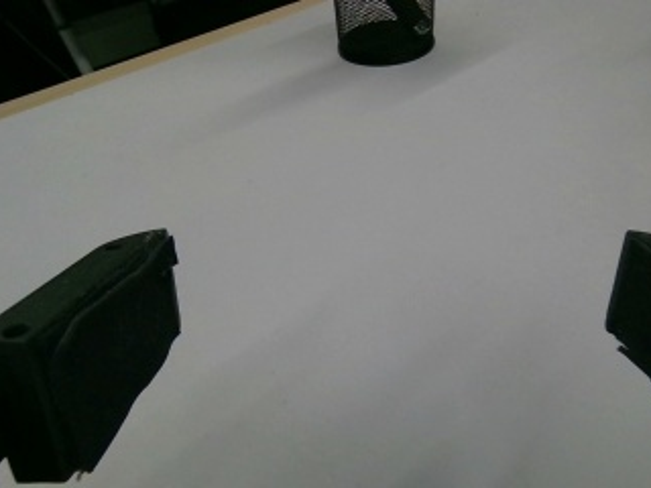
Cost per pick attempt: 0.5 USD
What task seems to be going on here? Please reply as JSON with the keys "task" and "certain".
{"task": "possibly approaching a mesh container on a table", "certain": false}
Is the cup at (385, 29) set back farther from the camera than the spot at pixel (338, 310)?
Yes.
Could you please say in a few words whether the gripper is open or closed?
The gripper is open.
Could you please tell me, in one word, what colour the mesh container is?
Black
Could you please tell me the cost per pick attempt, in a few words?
0.5 USD per attempt
